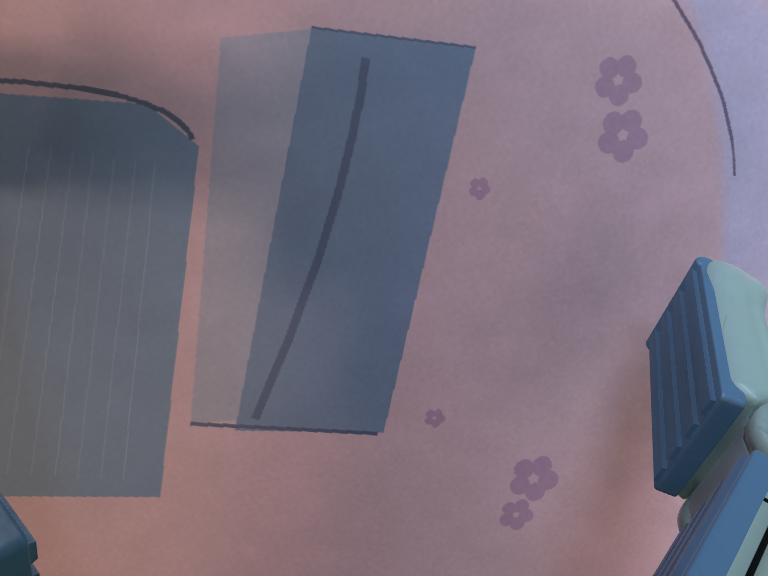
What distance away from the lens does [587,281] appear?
159mm

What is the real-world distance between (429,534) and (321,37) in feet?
0.381

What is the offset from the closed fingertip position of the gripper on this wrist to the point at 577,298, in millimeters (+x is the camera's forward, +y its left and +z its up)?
(33, -51, -10)

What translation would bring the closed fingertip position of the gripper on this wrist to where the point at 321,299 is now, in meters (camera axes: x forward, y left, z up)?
(0.024, 0.007, -0.010)

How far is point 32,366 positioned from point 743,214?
15.9 cm

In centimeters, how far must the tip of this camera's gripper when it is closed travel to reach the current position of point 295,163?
2.7

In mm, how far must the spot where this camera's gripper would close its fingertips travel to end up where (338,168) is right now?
25

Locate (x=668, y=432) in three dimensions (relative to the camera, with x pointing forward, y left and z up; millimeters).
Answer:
(112, -46, -23)

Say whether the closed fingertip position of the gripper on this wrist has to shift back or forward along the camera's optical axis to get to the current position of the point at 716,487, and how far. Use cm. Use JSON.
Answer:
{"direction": "back", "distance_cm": 3.1}

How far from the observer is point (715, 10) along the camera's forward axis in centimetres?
14.7

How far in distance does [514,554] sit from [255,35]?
135mm

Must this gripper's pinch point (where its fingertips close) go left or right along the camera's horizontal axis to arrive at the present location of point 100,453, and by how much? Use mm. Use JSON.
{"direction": "left", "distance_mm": 55}

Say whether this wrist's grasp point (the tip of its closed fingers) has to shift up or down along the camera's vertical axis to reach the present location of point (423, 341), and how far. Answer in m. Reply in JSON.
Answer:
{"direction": "down", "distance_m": 0.019}

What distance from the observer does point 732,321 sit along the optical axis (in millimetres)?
114

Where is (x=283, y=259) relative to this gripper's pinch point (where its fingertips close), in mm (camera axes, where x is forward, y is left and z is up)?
(21, 15, -1)

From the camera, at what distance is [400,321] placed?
15.5cm

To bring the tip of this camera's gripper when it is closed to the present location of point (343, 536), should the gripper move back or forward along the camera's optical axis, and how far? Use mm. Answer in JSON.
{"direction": "forward", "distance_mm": 40}

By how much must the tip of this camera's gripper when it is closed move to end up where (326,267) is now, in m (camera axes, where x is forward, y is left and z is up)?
(0.023, 0.006, -0.003)

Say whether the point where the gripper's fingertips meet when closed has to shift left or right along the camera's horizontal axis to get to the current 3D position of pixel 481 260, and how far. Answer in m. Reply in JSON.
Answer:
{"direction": "right", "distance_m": 0.028}

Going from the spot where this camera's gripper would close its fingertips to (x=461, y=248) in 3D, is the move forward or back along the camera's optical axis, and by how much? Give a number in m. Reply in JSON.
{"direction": "forward", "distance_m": 0.026}
